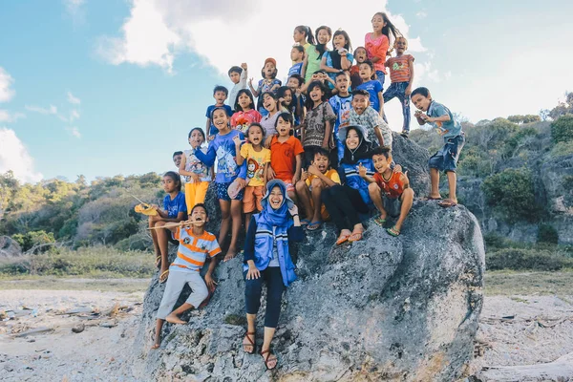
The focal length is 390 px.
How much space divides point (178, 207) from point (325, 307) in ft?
8.16

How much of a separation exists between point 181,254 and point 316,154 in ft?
6.50

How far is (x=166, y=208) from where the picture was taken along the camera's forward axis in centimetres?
539

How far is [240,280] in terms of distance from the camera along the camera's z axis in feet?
15.0

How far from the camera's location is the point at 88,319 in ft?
26.0

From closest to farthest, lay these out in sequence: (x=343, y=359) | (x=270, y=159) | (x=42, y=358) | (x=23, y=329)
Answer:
(x=343, y=359) → (x=270, y=159) → (x=42, y=358) → (x=23, y=329)

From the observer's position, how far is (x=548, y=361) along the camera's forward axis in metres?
6.12

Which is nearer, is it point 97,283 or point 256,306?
point 256,306

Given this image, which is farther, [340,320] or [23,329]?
[23,329]

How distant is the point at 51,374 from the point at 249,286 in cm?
369

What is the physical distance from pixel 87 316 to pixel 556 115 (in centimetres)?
4050

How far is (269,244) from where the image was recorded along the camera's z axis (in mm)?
4086

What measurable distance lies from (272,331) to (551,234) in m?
20.6

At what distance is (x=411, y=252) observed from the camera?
4125mm

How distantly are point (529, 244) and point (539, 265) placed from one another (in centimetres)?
473

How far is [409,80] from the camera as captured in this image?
6.65m

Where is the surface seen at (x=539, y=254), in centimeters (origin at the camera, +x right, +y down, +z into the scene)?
(1038, 261, 1596)

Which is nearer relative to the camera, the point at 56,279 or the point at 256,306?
the point at 256,306

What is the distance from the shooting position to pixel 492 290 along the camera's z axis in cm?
1078

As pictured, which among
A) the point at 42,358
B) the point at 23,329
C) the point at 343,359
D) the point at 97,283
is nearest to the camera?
the point at 343,359

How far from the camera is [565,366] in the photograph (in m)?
5.50

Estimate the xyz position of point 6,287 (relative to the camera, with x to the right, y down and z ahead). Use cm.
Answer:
(-958, 331, 1327)

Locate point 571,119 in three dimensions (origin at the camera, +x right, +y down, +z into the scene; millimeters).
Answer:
(18586, -4639, 25328)
